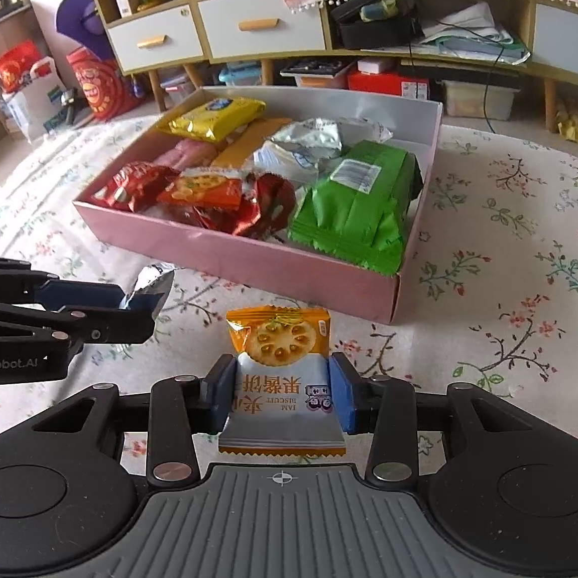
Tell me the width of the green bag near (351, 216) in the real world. 47 mm.
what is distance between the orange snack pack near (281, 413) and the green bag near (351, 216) 100 mm.
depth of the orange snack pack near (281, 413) 114 mm.
